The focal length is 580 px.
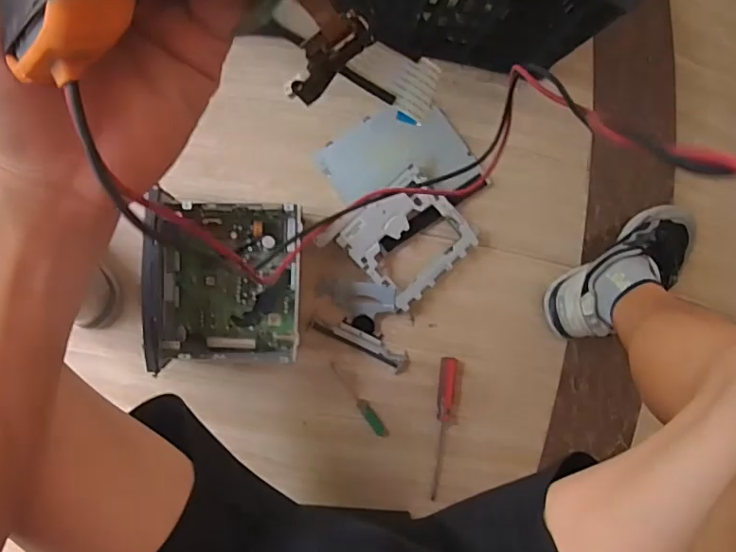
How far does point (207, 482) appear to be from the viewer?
1.560 ft

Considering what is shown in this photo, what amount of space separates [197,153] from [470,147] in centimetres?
35.0

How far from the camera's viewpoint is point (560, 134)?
2.455 ft

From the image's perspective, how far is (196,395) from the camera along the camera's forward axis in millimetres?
720

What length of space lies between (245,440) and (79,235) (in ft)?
1.902

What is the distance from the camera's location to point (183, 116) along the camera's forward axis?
0.625 feet

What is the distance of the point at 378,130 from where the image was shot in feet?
2.346

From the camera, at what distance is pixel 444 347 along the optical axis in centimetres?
74.1

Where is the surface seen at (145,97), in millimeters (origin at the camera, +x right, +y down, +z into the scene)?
(-71, -62, 179)

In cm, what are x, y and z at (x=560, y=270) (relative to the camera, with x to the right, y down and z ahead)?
(25.9, -1.5, 75.2)

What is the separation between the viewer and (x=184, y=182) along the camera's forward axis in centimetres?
72.4

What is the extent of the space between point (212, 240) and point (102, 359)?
0.704ft

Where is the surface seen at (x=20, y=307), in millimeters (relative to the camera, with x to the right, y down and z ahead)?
(-129, 8, 190)

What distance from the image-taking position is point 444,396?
0.734m

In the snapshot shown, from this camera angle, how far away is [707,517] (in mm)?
271
